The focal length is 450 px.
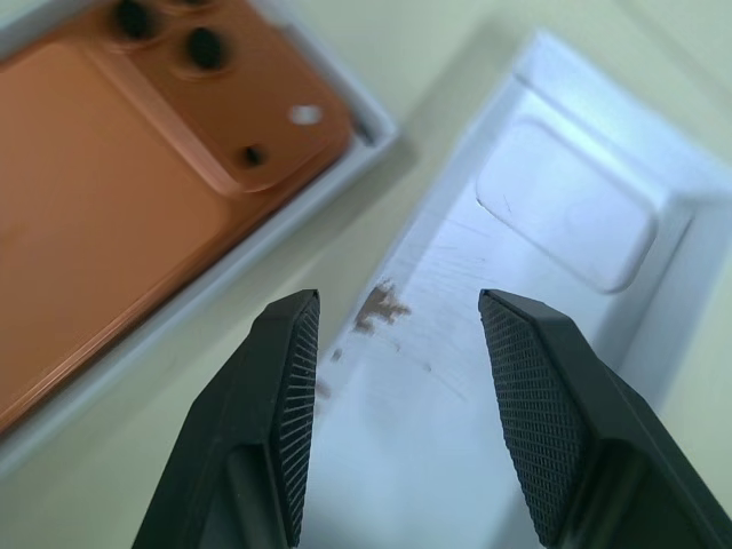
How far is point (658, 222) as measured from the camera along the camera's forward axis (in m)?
0.192

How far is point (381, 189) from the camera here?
0.564 feet

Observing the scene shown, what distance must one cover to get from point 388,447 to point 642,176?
0.155 meters

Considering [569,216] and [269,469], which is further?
[569,216]

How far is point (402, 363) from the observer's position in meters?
0.164

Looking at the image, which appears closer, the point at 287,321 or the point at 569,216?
the point at 287,321

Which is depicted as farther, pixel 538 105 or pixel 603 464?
pixel 538 105

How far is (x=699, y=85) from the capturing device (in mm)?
203

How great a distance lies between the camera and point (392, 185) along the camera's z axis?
6.81 inches

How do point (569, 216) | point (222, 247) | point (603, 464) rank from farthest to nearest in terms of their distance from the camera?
point (569, 216) → point (222, 247) → point (603, 464)

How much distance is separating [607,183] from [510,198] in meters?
0.048

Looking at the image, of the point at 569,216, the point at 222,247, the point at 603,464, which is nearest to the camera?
the point at 603,464

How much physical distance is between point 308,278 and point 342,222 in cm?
2.4

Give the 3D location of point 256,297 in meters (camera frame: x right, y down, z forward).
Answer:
(-0.036, 0.008, 0.158)

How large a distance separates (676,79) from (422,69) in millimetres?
120

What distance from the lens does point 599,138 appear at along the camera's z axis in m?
0.190

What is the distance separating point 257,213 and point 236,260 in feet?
0.058

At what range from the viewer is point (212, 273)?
137 mm

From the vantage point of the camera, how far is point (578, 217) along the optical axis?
0.187 metres

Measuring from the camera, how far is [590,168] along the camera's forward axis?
0.191 meters

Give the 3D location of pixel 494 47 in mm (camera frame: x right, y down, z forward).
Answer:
(57, -95, 188)

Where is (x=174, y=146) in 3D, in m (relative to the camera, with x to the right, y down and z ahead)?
(-0.054, -0.037, 0.132)

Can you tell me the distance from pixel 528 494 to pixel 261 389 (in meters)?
0.051
